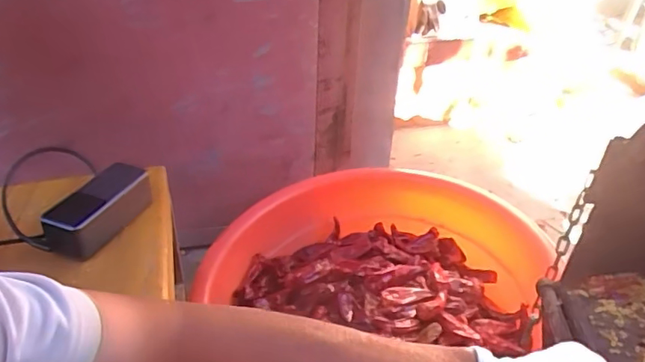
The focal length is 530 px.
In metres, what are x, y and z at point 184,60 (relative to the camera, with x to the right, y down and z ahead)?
(-0.246, -0.216, 0.948)

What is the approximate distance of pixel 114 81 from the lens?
3.096 feet

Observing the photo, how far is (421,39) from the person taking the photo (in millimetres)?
1345

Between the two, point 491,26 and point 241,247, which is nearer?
point 241,247

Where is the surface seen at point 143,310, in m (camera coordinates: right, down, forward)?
(-0.120, 0.086, 0.354)

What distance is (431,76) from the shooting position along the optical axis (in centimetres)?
145.1

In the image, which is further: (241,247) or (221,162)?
(221,162)

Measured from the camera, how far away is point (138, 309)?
0.35 meters

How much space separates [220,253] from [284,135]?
11.65 inches

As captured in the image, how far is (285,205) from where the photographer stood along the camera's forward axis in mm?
1003

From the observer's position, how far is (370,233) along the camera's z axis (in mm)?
1049

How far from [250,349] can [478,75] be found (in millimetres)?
1294

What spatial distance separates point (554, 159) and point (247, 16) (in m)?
1.23

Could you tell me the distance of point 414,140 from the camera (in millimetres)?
1467

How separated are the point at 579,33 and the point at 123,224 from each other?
1.62 meters

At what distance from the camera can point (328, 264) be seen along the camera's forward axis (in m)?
0.93

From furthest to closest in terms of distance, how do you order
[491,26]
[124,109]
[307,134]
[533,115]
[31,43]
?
[533,115] > [491,26] > [307,134] > [124,109] > [31,43]

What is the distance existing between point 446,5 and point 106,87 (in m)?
0.83

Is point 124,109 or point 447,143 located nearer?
point 124,109

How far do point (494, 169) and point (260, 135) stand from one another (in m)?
0.66

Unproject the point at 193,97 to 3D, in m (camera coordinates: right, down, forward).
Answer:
(-0.242, -0.156, 0.995)

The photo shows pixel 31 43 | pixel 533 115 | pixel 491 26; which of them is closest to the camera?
pixel 31 43

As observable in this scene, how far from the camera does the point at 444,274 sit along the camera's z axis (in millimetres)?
871
